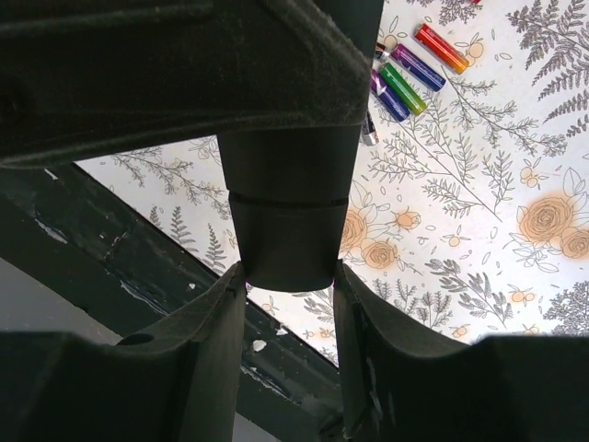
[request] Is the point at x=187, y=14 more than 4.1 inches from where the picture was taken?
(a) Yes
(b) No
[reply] (b) No
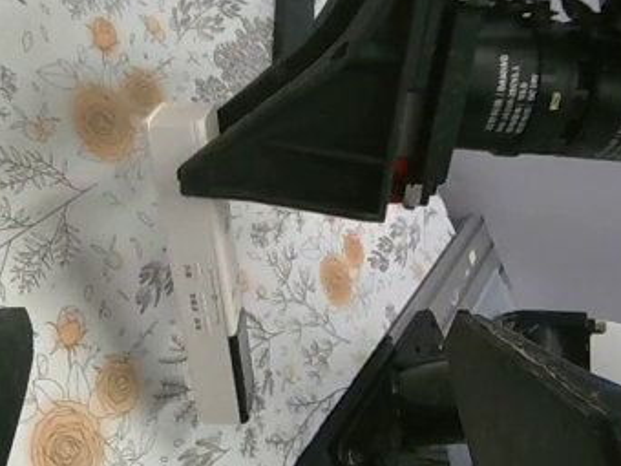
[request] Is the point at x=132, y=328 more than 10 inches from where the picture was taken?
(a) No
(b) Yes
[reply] (b) Yes
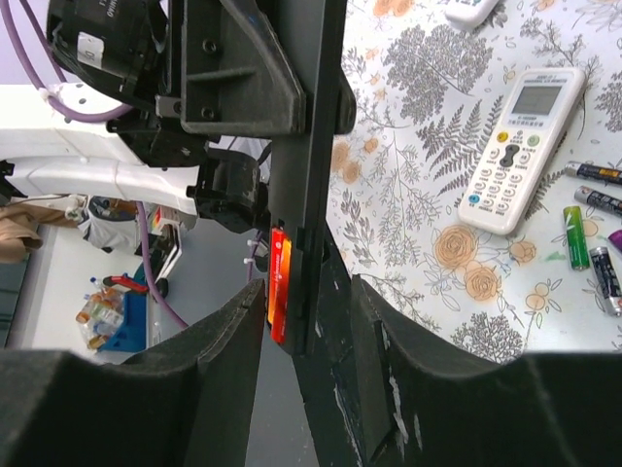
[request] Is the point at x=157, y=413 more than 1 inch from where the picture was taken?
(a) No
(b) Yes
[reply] (b) Yes
